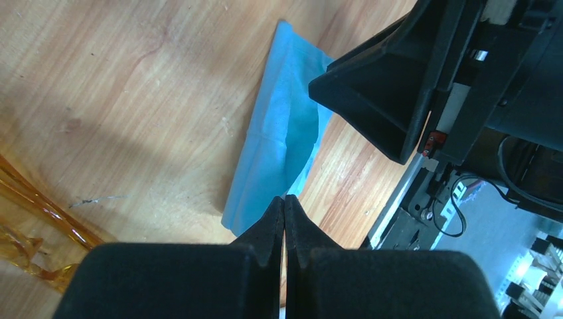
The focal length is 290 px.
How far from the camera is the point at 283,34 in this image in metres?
0.184

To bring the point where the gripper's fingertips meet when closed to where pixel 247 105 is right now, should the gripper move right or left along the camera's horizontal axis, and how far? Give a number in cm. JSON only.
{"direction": "left", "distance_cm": 2.5}

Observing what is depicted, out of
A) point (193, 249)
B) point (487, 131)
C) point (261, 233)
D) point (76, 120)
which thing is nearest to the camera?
point (193, 249)

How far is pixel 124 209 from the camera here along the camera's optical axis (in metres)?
0.168

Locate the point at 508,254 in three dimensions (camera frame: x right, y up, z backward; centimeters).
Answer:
(42.9, -17.7, -54.6)

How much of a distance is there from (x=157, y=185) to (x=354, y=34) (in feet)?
0.578

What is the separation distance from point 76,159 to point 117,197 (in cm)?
3.0

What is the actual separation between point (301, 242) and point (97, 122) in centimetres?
13.0

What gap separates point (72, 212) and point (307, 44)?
17.4 cm

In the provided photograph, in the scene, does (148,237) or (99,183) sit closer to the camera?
(99,183)

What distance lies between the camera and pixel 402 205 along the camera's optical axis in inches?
12.39

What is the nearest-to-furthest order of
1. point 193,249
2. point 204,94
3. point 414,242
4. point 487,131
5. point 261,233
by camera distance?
1. point 193,249
2. point 261,233
3. point 204,94
4. point 487,131
5. point 414,242

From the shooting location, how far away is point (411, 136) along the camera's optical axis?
0.456 feet

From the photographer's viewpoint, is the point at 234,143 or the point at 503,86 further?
the point at 234,143

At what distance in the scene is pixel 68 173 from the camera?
0.486ft

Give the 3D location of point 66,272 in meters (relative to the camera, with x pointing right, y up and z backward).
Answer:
(-0.122, -0.061, -0.157)

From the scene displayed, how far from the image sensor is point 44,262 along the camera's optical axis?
0.505ft

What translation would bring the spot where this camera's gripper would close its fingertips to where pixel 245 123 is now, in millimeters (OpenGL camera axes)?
(-27, 44, -42)

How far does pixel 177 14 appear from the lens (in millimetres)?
153

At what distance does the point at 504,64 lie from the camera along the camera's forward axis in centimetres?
9.4

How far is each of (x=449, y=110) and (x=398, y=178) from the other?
178 millimetres

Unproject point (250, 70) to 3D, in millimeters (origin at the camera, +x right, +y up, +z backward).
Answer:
(-23, 59, -183)

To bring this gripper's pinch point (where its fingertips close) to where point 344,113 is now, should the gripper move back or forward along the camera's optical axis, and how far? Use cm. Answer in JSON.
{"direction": "forward", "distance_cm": 3.0}

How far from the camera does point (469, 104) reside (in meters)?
0.109

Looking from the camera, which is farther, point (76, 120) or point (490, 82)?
point (76, 120)

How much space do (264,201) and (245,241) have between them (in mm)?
89

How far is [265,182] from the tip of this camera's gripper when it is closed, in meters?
0.028
